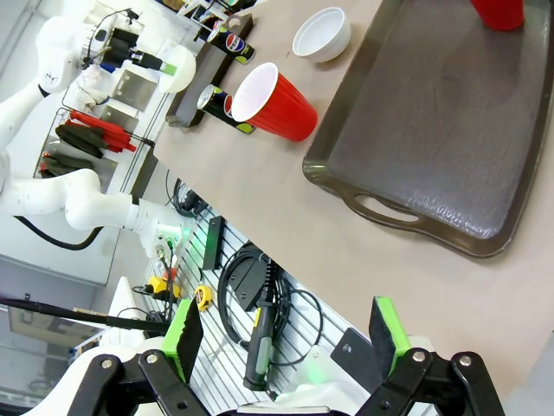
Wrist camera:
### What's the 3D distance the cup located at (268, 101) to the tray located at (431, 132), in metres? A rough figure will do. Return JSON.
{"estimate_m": 0.21}

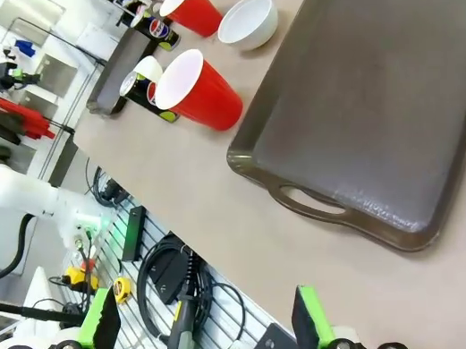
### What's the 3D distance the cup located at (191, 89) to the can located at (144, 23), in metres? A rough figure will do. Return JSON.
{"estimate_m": 0.39}

